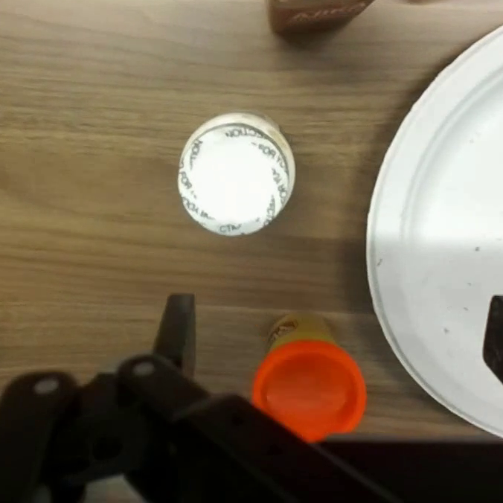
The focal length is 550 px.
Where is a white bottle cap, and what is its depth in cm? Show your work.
Position in the image: (235, 169)
Edge pixels: (178, 174), (295, 174)
Size in pixels = 295 - 178 = 117 px
True size ≈ 4.2 cm
Distance = focal length × true size / size in pixels = 550 × 4.2 / 117 = 19.7 cm
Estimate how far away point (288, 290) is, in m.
0.289
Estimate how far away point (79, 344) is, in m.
0.304
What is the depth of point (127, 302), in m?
0.296
